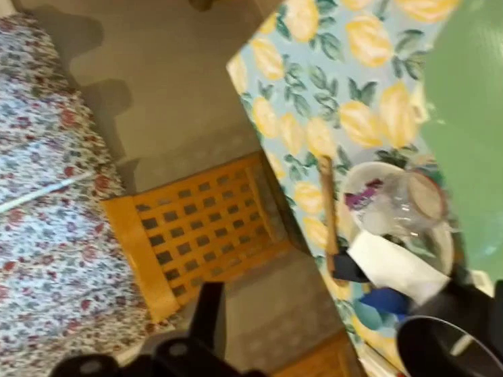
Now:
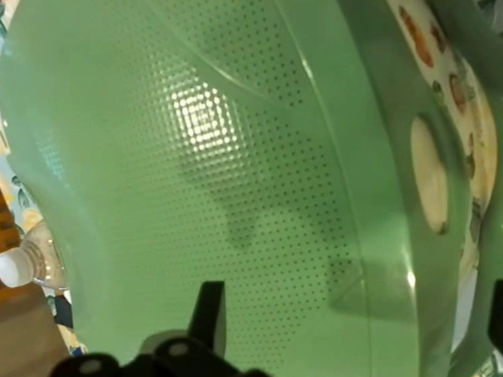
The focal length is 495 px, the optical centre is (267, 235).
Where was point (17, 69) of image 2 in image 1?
[454, 52]
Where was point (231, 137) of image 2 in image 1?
out of view
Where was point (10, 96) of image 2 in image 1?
[440, 75]
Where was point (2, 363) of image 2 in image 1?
[252, 322]
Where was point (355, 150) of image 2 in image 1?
out of view
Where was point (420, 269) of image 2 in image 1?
out of view
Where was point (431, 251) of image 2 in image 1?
out of view
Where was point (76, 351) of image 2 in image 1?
[347, 304]
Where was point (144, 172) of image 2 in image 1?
out of view
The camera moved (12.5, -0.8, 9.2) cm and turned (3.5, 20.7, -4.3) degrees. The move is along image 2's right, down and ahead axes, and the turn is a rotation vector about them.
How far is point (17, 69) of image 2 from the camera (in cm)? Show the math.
Same point in image 1: (454, 52)
Lens distortion: small
Without the rotation = (454, 52) rotated by (-3.5, -20.7, 4.3) degrees = (276, 104)
Parallax in x = 276 − 17 = 259 px
Pixels from centre = 276 − 267 = 9 px
Depth = (focal length × move right − pixels from centre × move ahead) ÷ parallax = (495 × 12.5 − 9 × 9.2) ÷ 259 = (6187.5 − 82.8) ÷ 259 = 6104.7 ÷ 259 = 23.6 cm
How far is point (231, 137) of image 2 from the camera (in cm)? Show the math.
Same point in image 1: out of view, so can't triangulate
Estimated depth ≈ 18.0 cm
